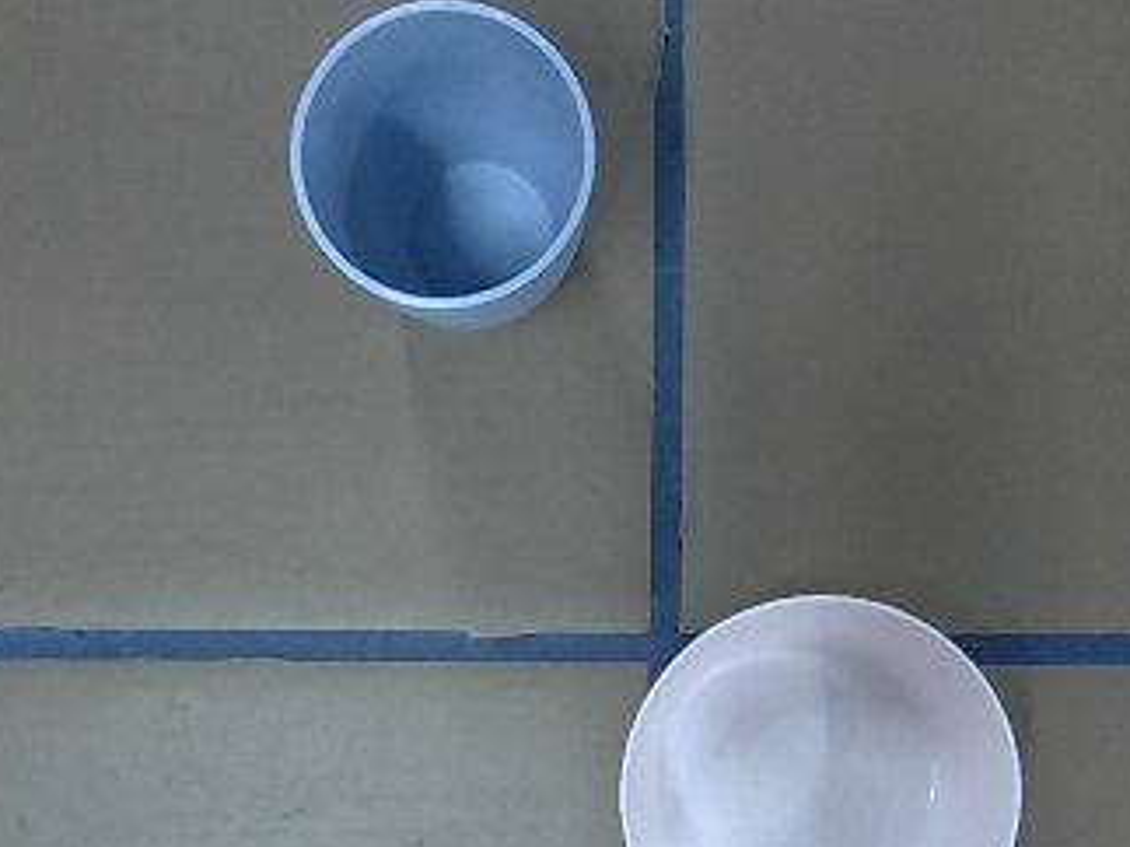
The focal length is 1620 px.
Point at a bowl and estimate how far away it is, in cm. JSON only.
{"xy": [827, 792], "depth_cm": 52.6}
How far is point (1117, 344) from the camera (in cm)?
52.2
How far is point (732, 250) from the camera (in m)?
0.52
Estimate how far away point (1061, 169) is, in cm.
51.9
